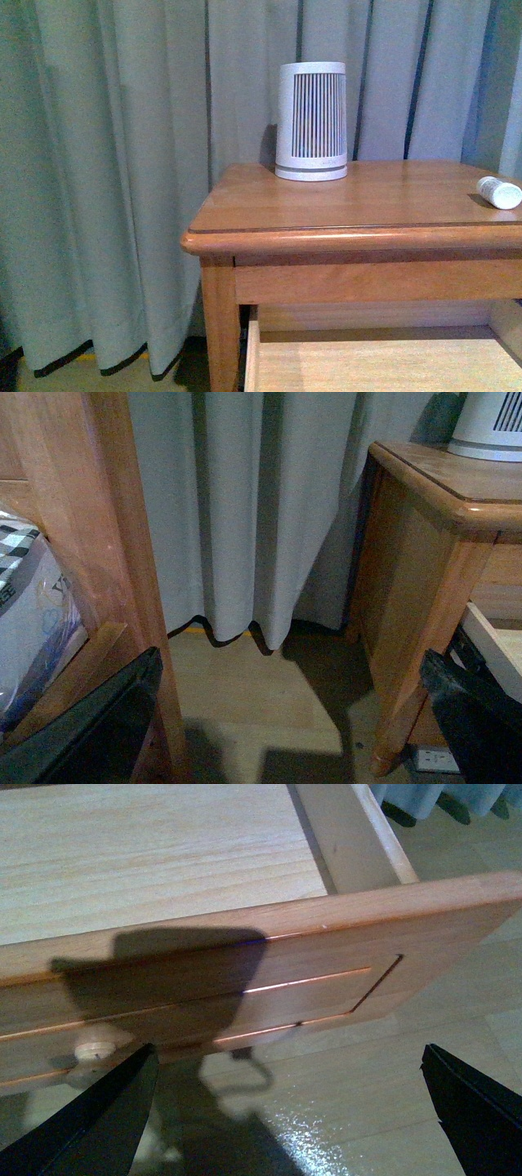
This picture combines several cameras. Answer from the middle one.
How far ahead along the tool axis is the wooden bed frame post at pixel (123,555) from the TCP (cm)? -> 19.4 cm
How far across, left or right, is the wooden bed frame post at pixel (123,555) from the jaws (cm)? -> 13.3 cm to the left
